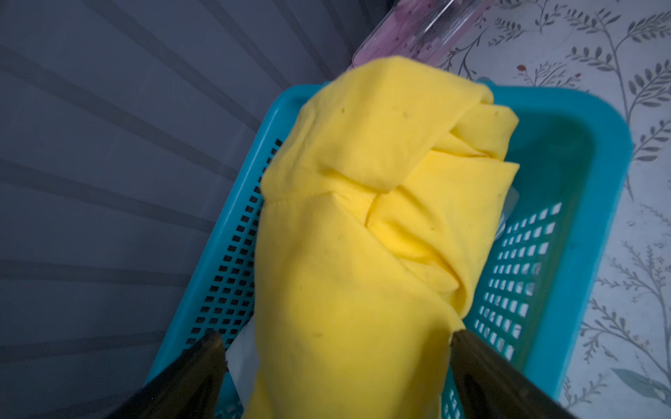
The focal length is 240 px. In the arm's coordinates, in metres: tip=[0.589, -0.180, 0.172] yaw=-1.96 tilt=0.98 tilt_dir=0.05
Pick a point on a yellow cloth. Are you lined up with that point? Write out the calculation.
Yellow cloth: pixel (388, 179)
Spot straight below the gripper: (335, 341)
Error right in the image ~ 0.029 m
Error up in the image ~ 0.061 m
Image right, in the arm's axes = (cos(yaw), sin(yaw)) = (cos(-1.96), sin(-1.96)) = (-0.379, -0.925)
Image up, in the arm's axes = (-sin(yaw), cos(yaw)) = (0.925, -0.379)
Move = error right * image right + error up * image up = 0.029 * (-0.379, -0.925) + 0.061 * (0.925, -0.379) = (0.045, -0.050) m
Goal = tip + move = (0.589, -0.180) + (0.045, -0.050) = (0.634, -0.230) m
Distance to move = sqrt(0.045**2 + (-0.050)**2) = 0.067 m
Lined up (within 0.02 m)? 0.067 >= 0.02, so no
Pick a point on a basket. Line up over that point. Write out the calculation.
Basket: pixel (569, 149)
Spot straight below the gripper: (335, 341)
Error right in the image ~ 0.106 m
Error up in the image ~ 0.084 m
Image right, in the arm's axes = (cos(yaw), sin(yaw)) = (cos(-1.96), sin(-1.96)) = (-0.379, -0.925)
Image up, in the arm's axes = (-sin(yaw), cos(yaw)) = (0.925, -0.379)
Move = error right * image right + error up * image up = 0.106 * (-0.379, -0.925) + 0.084 * (0.925, -0.379) = (0.038, -0.130) m
Goal = tip + move = (0.589, -0.180) + (0.038, -0.130) = (0.627, -0.310) m
Distance to move = sqrt(0.038**2 + (-0.130)**2) = 0.135 m
Lined up already (within 0.02 m)? 0.135 >= 0.02, so no
